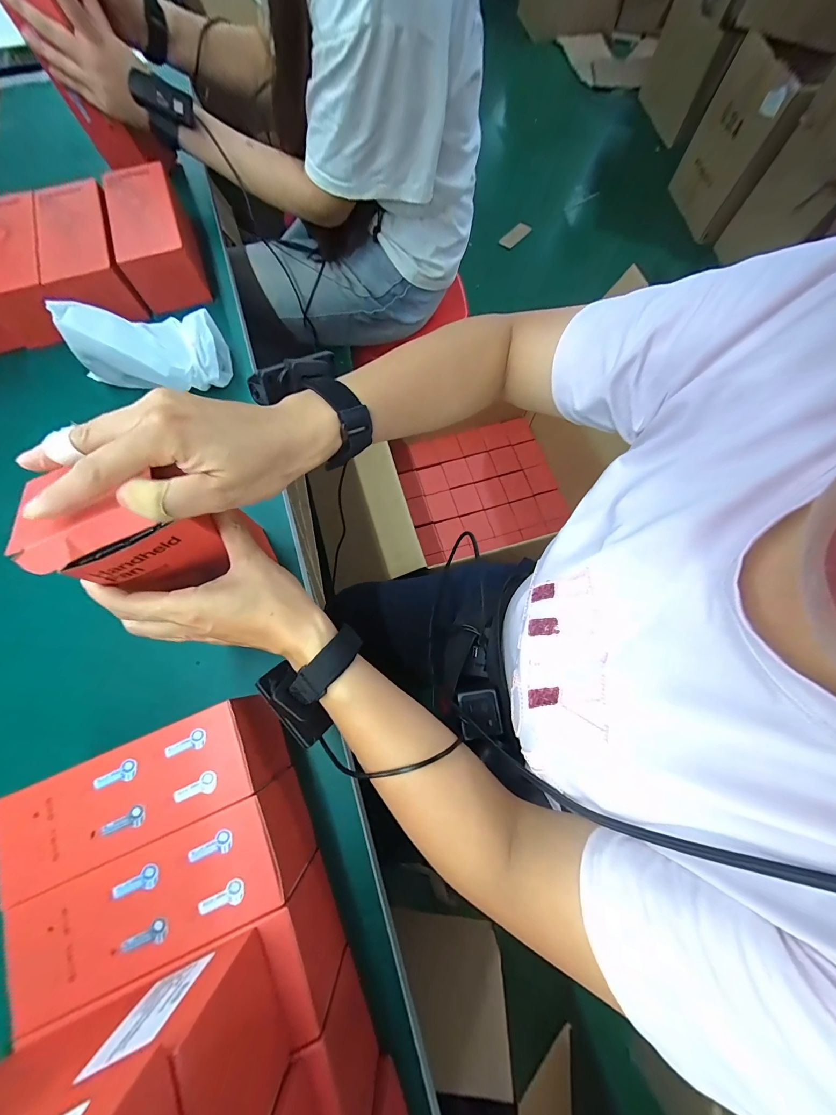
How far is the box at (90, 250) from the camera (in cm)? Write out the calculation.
Edges: (78, 181), (133, 320)
Physical span ≈ 20.2 cm
Span in pixels = √((133 - 78)² + (320 - 181)²) = 149 px
Focal length ≈ 360 px
Distance from the camera = focal length · physical span / span in pixels = 360 · 20.2 / 149 = 48.8 cm
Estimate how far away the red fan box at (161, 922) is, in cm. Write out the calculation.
Edges: (7, 979), (312, 825)
Physical span ≈ 27.4 cm
Span in pixels = √((312 - 7)² + (979 - 825)²) = 342 px
Distance from the camera = focal length · physical span / span in pixels = 360 · 27.4 / 342 = 28.8 cm
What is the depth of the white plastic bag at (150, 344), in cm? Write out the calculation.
Edges: (65, 343), (230, 352)
Physical span ≈ 20.4 cm
Span in pixels = √((230 - 65)² + (352 - 343)²) = 165 px
Distance from the camera = focal length · physical span / span in pixels = 360 · 20.4 / 165 = 44.5 cm
